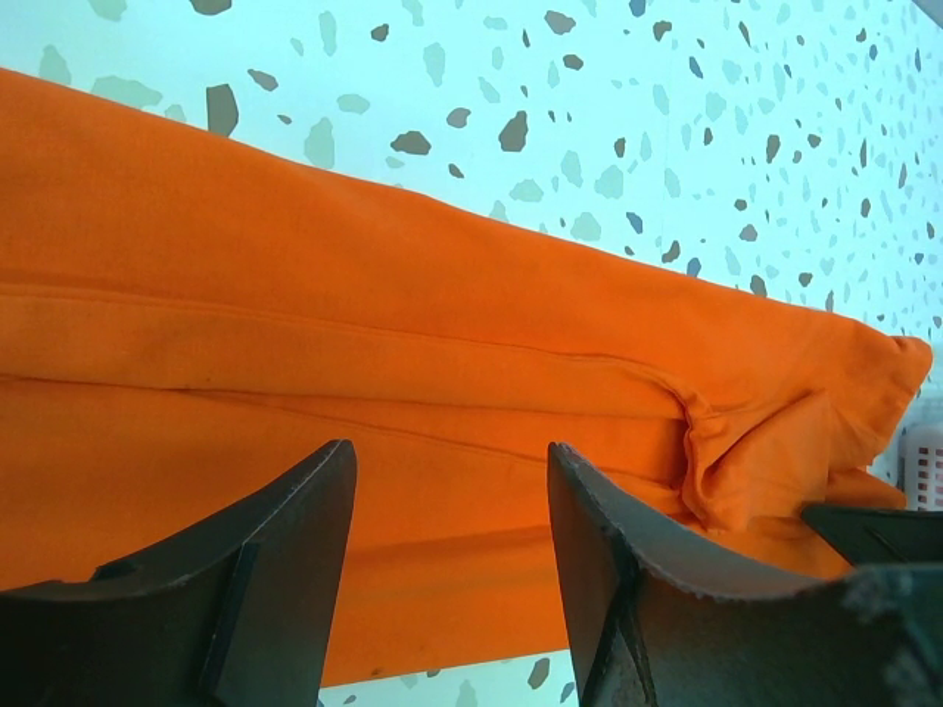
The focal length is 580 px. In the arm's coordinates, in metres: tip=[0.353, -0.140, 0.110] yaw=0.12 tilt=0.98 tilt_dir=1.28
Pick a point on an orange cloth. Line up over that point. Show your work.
Orange cloth: at (221, 308)
Spot straight below the gripper: (334, 424)
Error right in the image ≈ -0.043 m
Error up in the image ≈ 0.043 m
Image right, in the arm's axes = (cos(yaw), sin(yaw)) = (cos(0.12), sin(0.12)) = (0.993, 0.120)
Image up, in the arm's axes = (-sin(yaw), cos(yaw)) = (-0.120, 0.993)
Move = error right × image right + error up × image up = -0.043 × (0.993, 0.120) + 0.043 × (-0.120, 0.993) = (-0.048, 0.038) m
Target = tip + move = (0.353, -0.140) + (-0.048, 0.038) = (0.305, -0.102) m
Length of the move = √((-0.048)² + 0.038²) = 0.061 m
Already lined up (within 0.02 m)? 0.061 ≥ 0.02, so no
